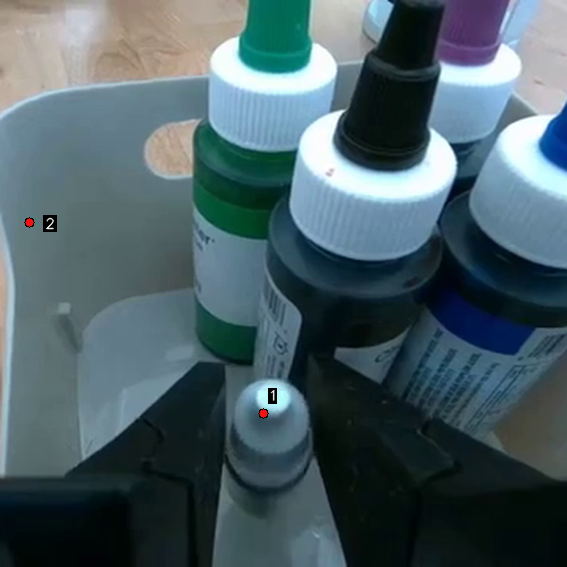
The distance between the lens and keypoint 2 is 14.2 centimetres.
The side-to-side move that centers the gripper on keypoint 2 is 6.3 centimetres to the left.
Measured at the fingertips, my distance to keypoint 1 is 2.0 centimetres.
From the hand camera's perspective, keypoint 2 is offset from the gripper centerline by 2.2 centimetres up.
